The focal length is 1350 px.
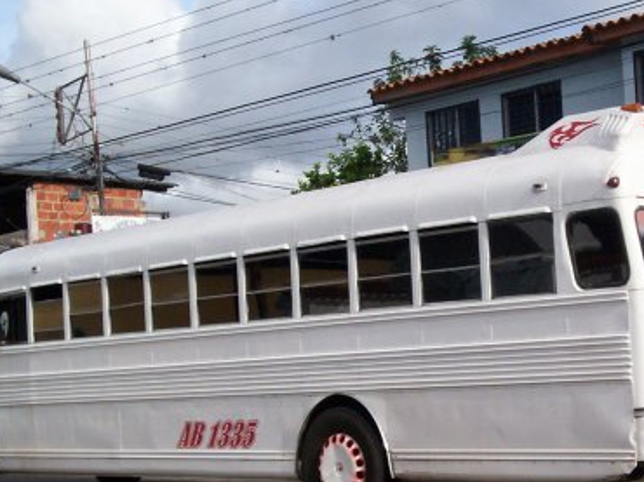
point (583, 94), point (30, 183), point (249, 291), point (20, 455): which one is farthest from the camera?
point (30, 183)

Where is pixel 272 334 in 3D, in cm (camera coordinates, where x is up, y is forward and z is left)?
(-79, 1134, 42)

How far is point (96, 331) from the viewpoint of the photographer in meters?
13.3

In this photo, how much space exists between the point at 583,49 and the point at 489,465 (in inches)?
460

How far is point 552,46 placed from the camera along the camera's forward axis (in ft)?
67.2

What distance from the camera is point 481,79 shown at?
70.7ft

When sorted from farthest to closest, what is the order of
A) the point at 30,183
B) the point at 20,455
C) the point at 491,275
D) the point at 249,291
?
1. the point at 30,183
2. the point at 20,455
3. the point at 249,291
4. the point at 491,275

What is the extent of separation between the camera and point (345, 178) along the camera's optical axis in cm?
3401

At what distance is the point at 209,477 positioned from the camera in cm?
1190

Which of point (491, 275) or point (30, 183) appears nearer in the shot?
point (491, 275)

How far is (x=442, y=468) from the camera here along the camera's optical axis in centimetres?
986

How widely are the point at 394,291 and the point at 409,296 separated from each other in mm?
170

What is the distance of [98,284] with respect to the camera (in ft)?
43.5

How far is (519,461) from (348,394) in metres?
1.76

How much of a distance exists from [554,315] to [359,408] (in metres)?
2.08

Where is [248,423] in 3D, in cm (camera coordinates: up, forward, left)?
(-156, 1151, 63)

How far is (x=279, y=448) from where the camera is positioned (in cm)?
1120

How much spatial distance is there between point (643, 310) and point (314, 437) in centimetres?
321

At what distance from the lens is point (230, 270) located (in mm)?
11813

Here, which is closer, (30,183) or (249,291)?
(249,291)

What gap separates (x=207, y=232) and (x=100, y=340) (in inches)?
74.2

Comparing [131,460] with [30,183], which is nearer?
[131,460]

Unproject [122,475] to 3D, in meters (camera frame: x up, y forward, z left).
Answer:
(-2.25, 12.94, 1.91)
